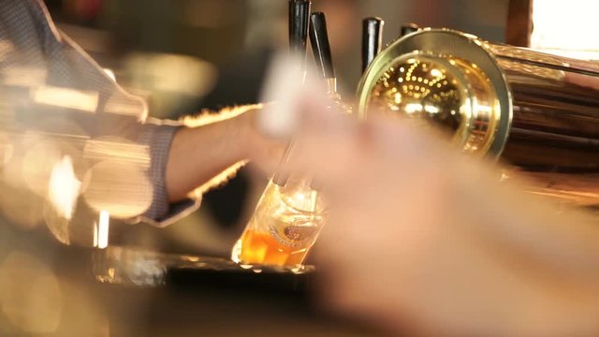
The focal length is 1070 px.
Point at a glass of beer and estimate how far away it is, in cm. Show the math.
Position in the image: (282, 226)
Endpoints: (247, 265), (314, 189)
Apparent span = √((314 - 247)² + (265 - 189)²) = 101 px
Real span ≈ 14.0 cm
Distance = focal length × real span / apparent span = 1070 × 14.0 / 101 = 148.3 cm
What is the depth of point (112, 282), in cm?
97.3
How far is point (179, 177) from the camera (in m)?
1.908
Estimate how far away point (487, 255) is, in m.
0.964
